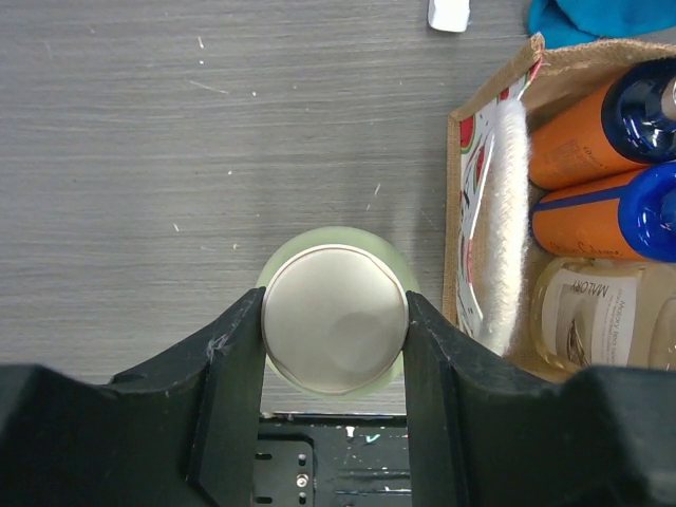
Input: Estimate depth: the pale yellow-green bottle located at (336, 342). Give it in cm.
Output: 12.9
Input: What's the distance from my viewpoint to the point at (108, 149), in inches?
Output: 14.7
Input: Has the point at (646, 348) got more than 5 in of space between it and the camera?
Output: Yes.
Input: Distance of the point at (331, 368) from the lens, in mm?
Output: 130
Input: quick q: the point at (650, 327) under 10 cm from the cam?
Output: No.
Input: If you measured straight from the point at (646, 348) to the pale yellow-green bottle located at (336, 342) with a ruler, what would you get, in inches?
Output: 7.7
